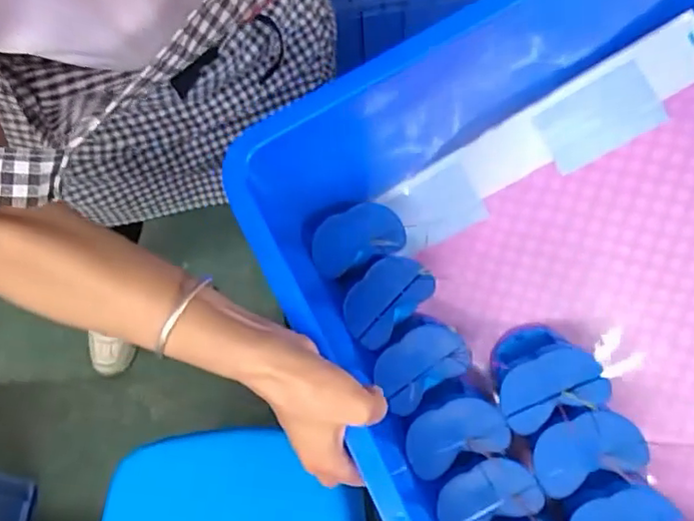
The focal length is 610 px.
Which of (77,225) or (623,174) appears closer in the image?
(77,225)

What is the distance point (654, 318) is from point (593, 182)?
14.6cm

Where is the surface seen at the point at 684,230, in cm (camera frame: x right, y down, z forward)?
(32.5, -2.8, 60.7)

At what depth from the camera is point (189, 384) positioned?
48.16 inches

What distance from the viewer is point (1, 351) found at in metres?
1.230

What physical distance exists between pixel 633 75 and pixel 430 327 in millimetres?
313

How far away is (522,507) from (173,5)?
0.498 m

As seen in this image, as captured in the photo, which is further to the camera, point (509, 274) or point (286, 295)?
point (509, 274)

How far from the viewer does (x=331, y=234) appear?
63.6 centimetres

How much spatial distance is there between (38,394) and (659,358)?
42.38 inches

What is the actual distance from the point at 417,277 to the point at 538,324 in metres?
0.138

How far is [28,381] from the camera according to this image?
46.24 inches

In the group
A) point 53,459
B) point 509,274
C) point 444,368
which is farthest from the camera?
point 53,459

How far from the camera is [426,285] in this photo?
0.611 meters

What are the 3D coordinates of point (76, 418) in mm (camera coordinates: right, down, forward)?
(-527, 308, 1159)

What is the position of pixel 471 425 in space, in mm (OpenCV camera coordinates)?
(117, 157, 587)

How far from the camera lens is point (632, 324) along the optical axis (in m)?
0.624

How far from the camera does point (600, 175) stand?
628 millimetres

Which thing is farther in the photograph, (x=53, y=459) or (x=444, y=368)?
(x=53, y=459)

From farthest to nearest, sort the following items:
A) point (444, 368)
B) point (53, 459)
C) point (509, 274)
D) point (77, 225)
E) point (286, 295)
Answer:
point (53, 459), point (509, 274), point (444, 368), point (286, 295), point (77, 225)

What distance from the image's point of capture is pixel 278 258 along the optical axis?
44.9cm

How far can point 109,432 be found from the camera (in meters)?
1.160

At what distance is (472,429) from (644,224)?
263mm
